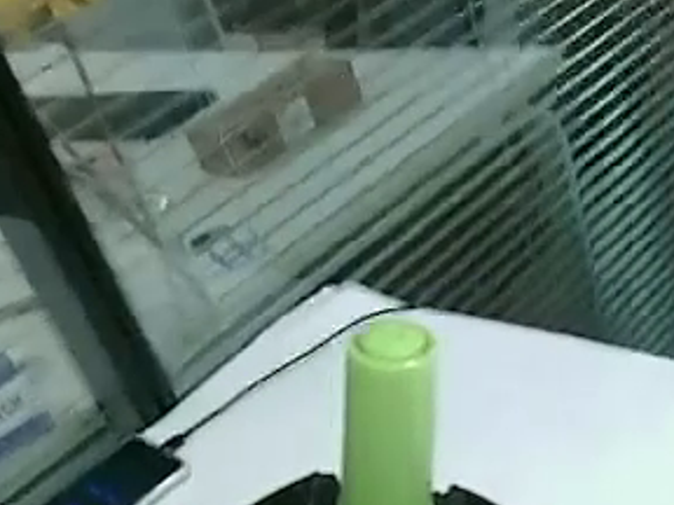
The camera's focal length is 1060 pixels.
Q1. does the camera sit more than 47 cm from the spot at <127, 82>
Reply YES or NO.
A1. YES

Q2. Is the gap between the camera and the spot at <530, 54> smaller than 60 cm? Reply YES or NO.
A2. NO

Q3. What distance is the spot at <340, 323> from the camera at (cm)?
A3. Roughly 89.8 cm from the viewpoint.

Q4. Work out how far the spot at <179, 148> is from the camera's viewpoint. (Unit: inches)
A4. The spot at <179, 148> sits about 35.3 in away.

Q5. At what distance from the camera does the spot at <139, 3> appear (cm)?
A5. The spot at <139, 3> sits about 85.6 cm away.

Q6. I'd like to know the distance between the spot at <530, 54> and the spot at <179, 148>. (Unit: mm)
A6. 427 mm

